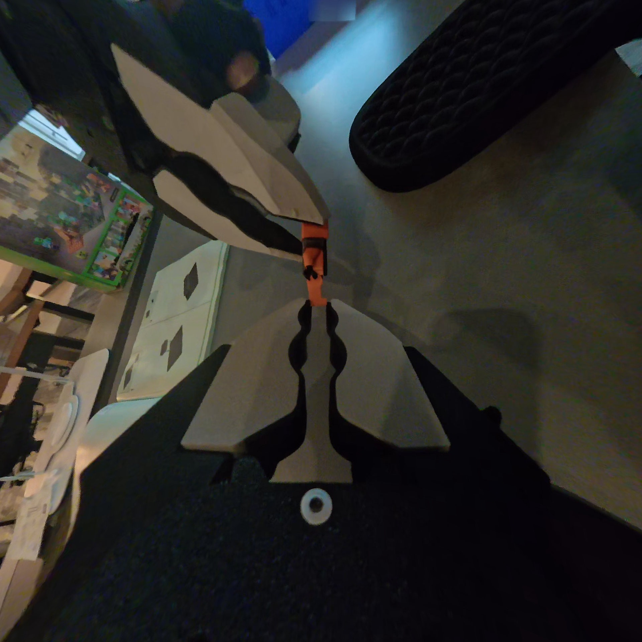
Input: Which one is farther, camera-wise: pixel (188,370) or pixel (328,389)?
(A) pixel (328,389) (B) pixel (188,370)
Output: B
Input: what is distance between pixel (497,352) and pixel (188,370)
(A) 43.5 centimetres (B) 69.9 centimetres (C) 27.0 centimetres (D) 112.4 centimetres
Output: C
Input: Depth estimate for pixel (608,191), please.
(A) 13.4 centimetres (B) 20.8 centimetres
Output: A
